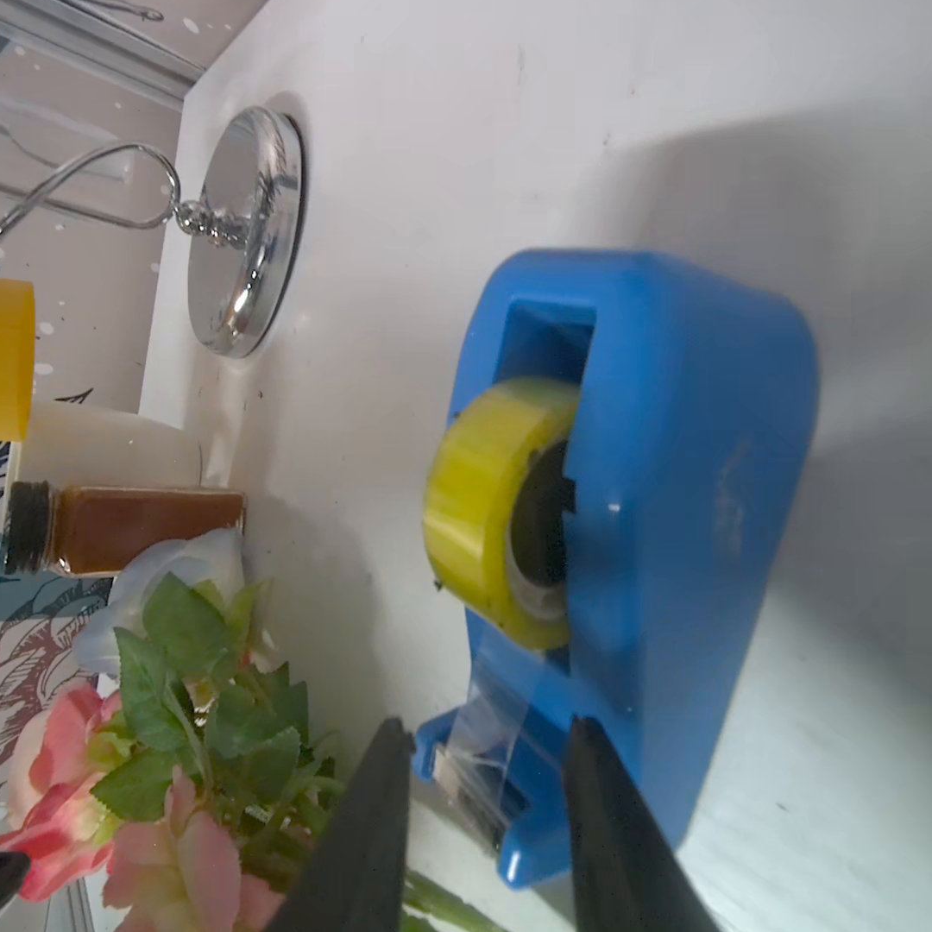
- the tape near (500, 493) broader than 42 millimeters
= nope
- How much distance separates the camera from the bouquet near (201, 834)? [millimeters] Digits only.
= 179
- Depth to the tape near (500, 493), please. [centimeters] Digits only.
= 10
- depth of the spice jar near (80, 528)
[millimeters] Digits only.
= 288
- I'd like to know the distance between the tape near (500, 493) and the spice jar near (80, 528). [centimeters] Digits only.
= 28
